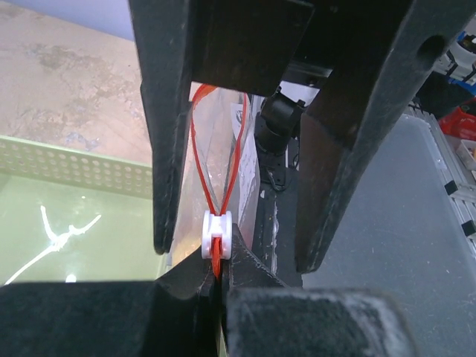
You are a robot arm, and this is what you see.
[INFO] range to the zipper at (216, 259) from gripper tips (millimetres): 51
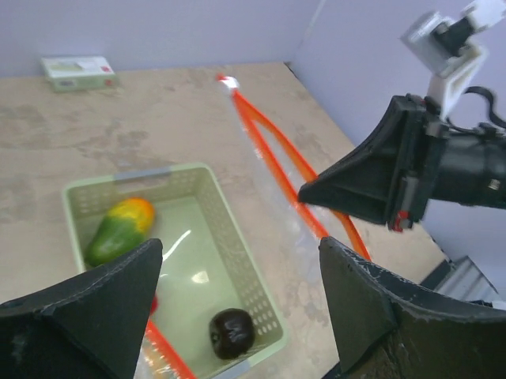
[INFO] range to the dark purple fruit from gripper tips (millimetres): 292
